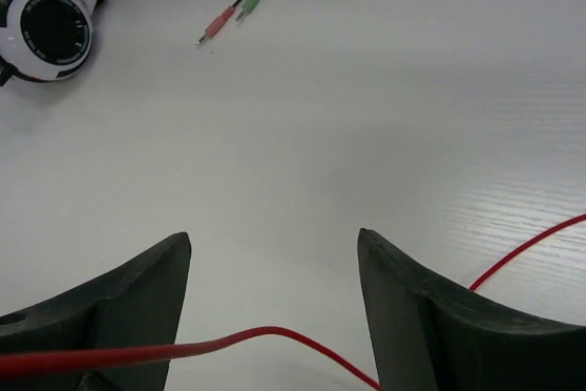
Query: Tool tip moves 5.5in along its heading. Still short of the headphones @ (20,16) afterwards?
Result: yes
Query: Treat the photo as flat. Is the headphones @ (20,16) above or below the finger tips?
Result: Above
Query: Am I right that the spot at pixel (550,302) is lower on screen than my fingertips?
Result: Yes
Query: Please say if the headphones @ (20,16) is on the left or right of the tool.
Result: Left!
